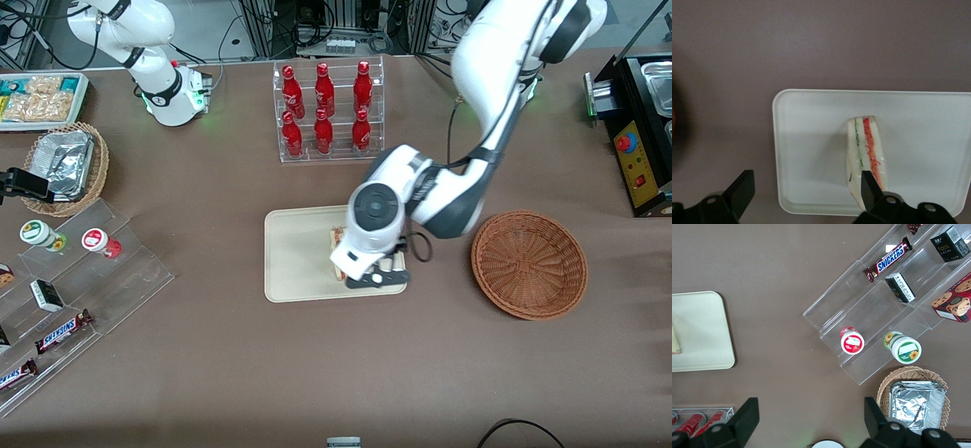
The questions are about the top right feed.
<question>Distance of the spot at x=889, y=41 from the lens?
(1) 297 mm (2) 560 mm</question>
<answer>(1)</answer>
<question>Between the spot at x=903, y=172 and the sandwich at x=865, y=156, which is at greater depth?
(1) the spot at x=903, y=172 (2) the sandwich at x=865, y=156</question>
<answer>(1)</answer>
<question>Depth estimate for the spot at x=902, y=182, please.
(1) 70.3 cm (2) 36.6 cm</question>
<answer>(2)</answer>
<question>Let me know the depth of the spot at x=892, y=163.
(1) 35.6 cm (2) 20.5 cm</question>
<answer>(1)</answer>
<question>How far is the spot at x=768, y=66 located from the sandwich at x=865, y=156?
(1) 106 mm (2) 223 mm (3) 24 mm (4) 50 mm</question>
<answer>(2)</answer>
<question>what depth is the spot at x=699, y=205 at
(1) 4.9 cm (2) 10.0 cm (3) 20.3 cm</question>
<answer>(2)</answer>
